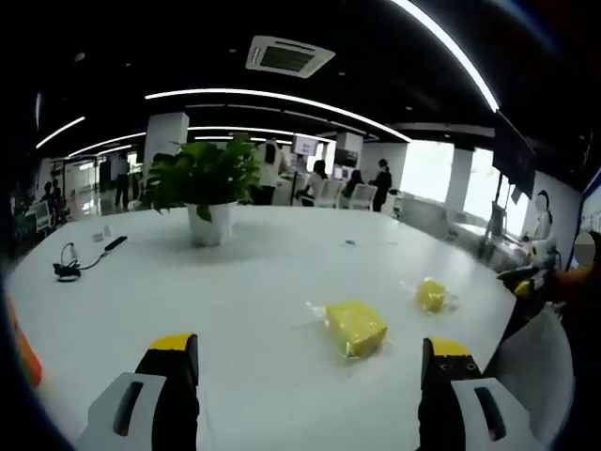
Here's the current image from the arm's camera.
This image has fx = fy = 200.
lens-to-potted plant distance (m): 0.45
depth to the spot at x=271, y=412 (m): 0.16
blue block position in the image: not visible
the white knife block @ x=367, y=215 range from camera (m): no white knife block visible
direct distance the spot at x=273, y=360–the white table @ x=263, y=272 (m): 0.24
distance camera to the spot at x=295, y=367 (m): 0.23
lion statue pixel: can't see any lion statue
